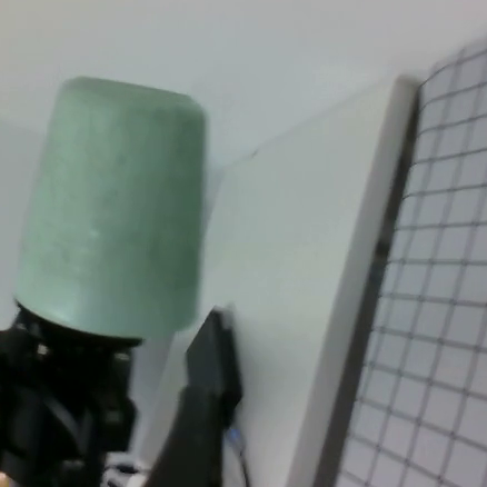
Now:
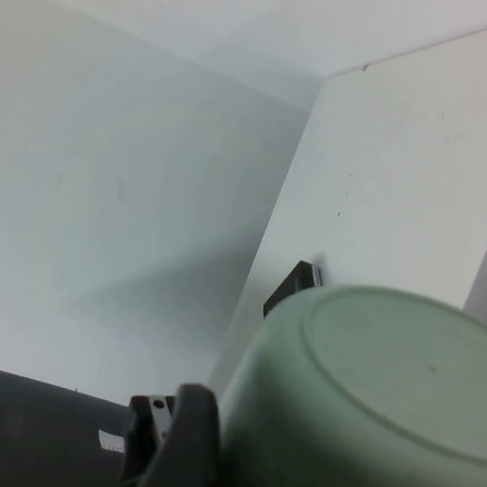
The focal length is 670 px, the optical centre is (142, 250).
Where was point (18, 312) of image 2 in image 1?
out of view
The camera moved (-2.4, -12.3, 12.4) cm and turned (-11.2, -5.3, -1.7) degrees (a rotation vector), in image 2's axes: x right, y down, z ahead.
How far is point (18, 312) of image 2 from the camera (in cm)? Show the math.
In image 1: out of view, so can't triangulate
Depth ≈ 105.3 cm
